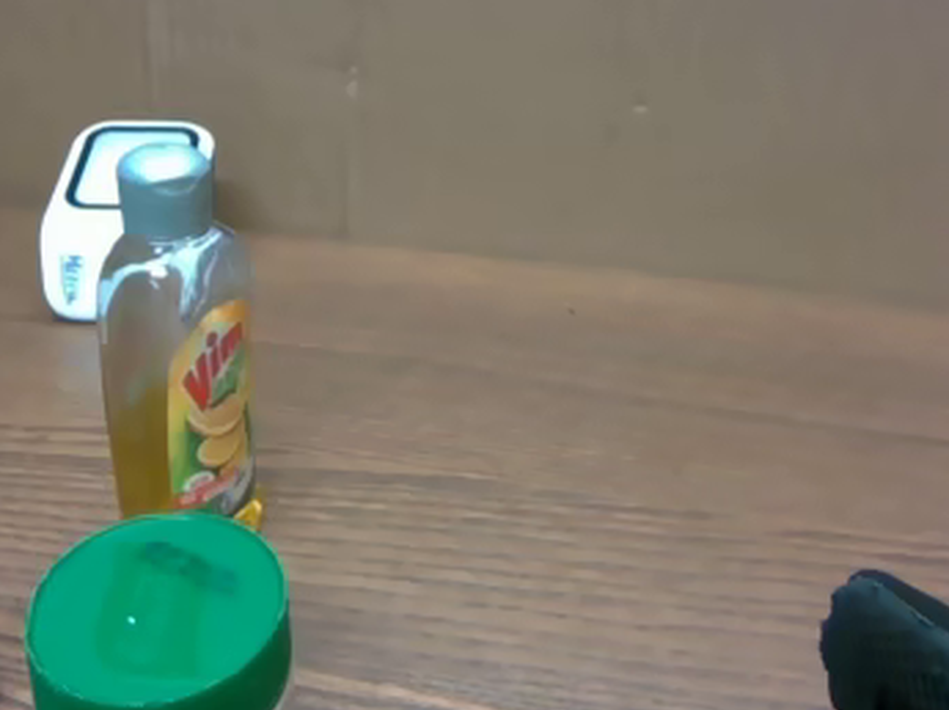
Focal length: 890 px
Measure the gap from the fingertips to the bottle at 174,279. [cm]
22.1 centimeters
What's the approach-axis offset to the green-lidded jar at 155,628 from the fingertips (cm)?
9.1 centimeters
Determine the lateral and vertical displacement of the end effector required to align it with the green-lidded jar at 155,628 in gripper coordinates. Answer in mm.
61 millimeters left, 96 millimeters down
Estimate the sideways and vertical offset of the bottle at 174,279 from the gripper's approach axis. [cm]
7.8 centimeters left, 5.1 centimeters down
